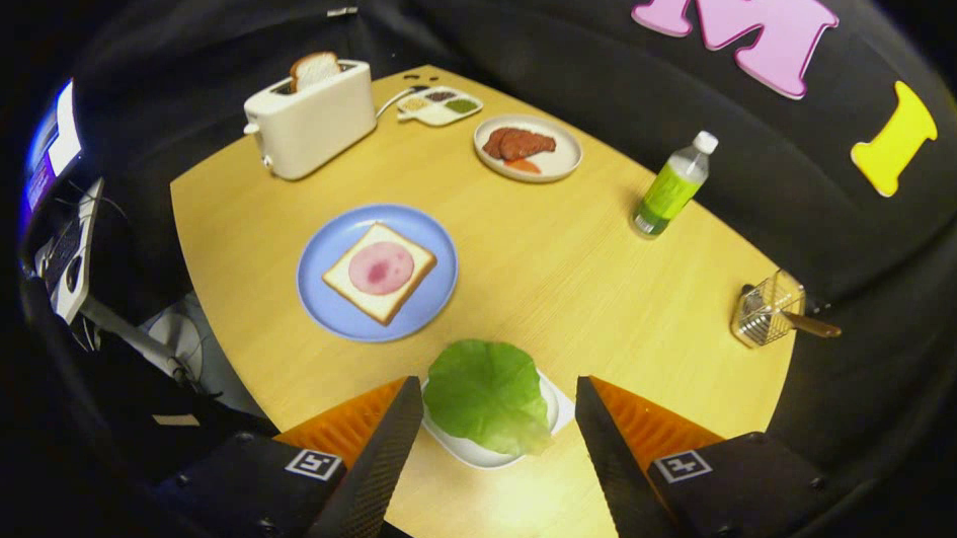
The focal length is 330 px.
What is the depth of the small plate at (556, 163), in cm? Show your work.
Actual span ~ 20.2 cm
Opposite edges: (473, 141), (581, 155)
Span in pixels = sqrt((581 - 473)**2 + (155 - 141)**2) = 109 px
Depth = focal length * actual span / span in pixels = 330 * 20.2 / 109 = 61.2 cm
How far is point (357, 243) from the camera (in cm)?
38.9
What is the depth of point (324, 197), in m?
0.465
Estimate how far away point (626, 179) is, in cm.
57.7
